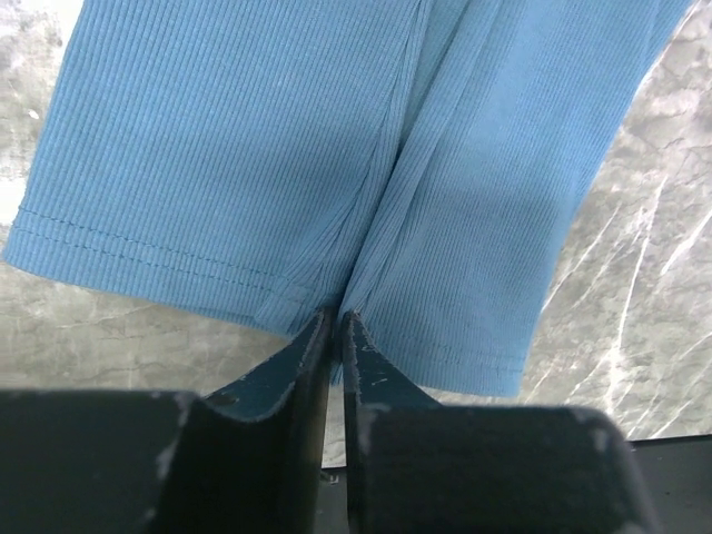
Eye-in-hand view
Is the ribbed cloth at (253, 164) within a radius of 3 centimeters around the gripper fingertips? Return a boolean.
false
